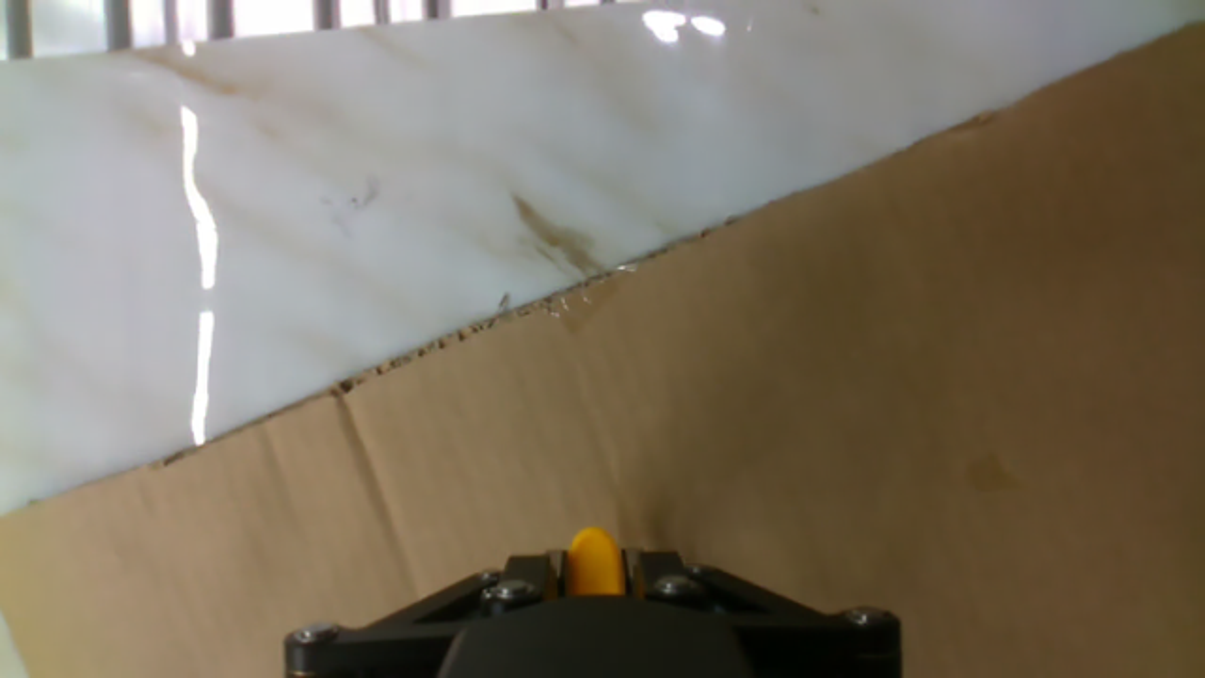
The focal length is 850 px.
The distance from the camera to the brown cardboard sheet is 26.9 cm.
